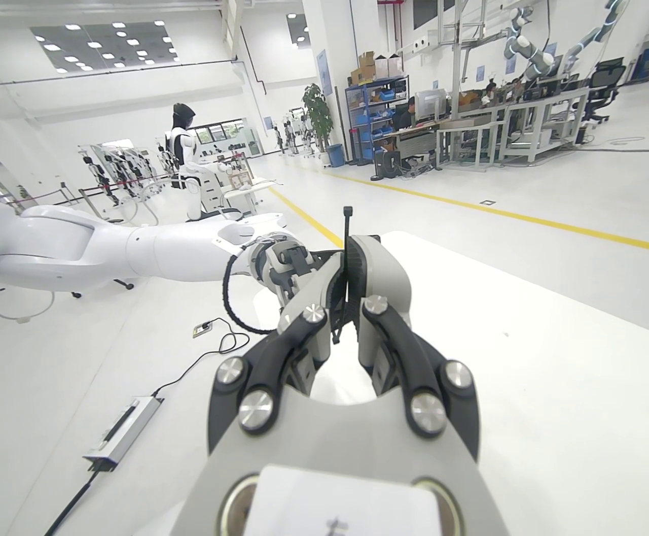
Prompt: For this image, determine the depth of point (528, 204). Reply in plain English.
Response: Measured from the camera, point (528, 204) is 2.27 m away.

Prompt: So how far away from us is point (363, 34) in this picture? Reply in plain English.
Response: The depth of point (363, 34) is 4.71 m.

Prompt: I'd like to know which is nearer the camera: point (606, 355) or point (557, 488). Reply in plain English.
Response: Depth-wise, of point (606, 355) and point (557, 488), the nearer is point (557, 488).

